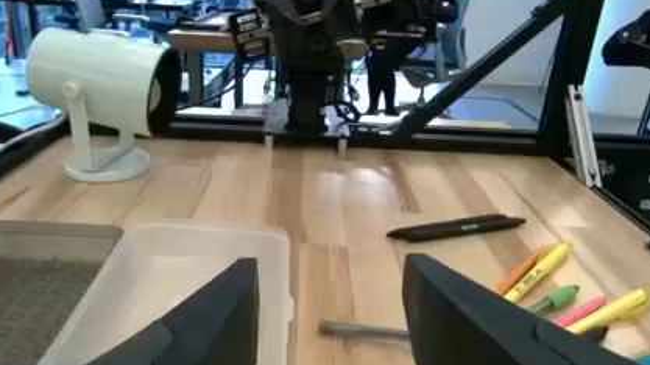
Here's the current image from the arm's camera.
Question: Which way, and how far, should the hand shift sideways to be centered on the pink highlighter? [centimeters] A rough figure will do.
Answer: right 23 centimetres

Question: What's the remaining forward stroke to the pink highlighter? [centimeters] A rough figure will do.
Answer: 25 centimetres

Question: Which way in the onboard image, up or down, gets the tool pointing at the pink highlighter?
Answer: down

